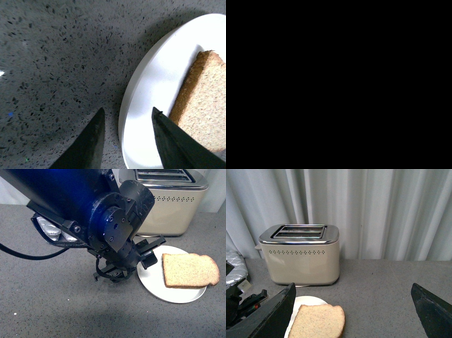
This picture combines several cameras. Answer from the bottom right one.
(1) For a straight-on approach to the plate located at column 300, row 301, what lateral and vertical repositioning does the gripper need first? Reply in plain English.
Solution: Shift it 12.7 cm to the left and 27.4 cm down.
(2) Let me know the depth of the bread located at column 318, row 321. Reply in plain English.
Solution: It's about 36.1 cm away.
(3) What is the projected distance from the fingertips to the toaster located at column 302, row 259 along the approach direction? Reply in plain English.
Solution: 29.3 cm ahead.
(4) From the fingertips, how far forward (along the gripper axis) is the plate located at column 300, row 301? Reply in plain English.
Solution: 22.7 cm or so.
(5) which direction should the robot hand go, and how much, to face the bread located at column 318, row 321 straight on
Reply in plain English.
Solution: Needs 6.1 cm to the left and 25.9 cm down to point at the bread located at column 318, row 321.
